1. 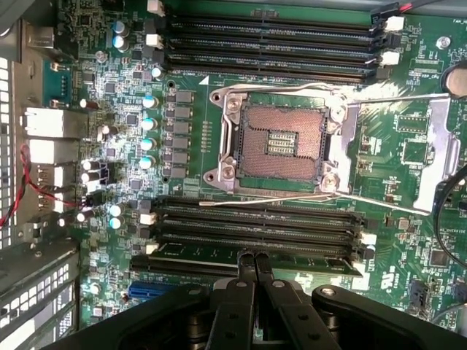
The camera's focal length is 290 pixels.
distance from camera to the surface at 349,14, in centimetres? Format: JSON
{"value_cm": 18.5}
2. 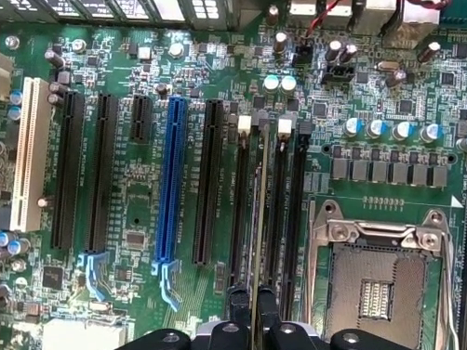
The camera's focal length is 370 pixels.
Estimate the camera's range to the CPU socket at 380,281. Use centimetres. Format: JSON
{"value_cm": 19.4}
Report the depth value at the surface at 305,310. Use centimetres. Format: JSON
{"value_cm": 19.4}
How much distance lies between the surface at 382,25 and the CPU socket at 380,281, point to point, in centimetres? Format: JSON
{"value_cm": 13.5}
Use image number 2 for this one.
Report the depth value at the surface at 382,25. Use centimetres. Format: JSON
{"value_cm": 19.7}
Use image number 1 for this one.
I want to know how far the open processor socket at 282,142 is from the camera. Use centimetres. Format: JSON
{"value_cm": 19.8}
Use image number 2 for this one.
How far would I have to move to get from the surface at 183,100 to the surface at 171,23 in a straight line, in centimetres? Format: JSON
{"value_cm": 4.6}
